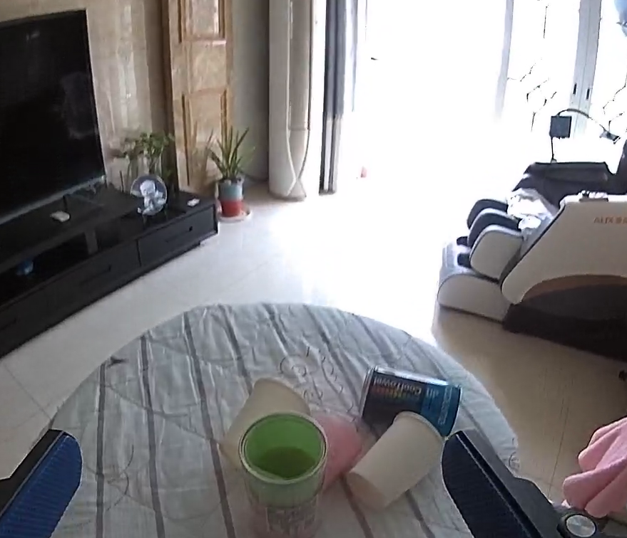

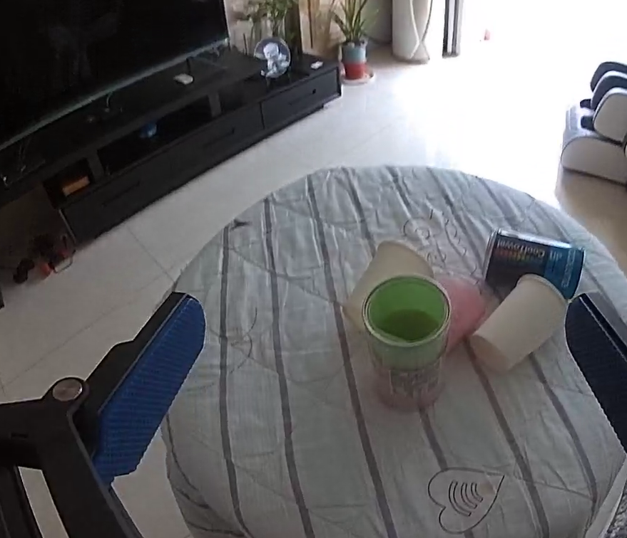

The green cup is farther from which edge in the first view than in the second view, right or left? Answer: right
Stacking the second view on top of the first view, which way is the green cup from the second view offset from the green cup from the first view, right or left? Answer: right
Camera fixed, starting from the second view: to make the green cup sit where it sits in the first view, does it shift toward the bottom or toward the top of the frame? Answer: toward the bottom
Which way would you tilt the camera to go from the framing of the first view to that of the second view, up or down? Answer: down
